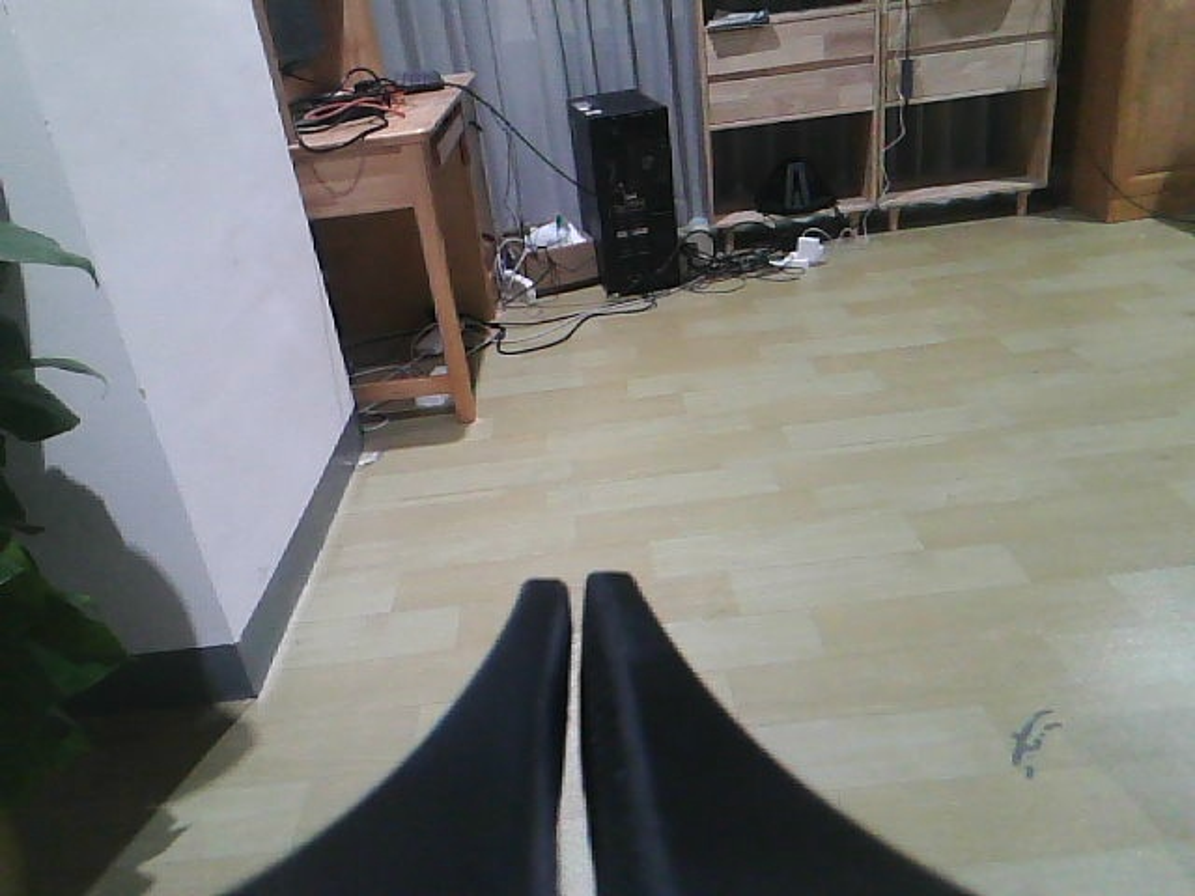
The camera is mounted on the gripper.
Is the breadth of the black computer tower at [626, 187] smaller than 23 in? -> Yes
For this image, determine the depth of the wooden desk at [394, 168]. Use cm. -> The camera is 209.8 cm from the wooden desk at [394, 168].
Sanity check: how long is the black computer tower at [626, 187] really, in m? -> Roughly 0.677 m at its longest.
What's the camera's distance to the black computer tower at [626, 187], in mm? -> That's 2941 mm.
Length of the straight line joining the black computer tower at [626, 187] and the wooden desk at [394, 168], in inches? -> Roughly 40.6 in in a straight line.
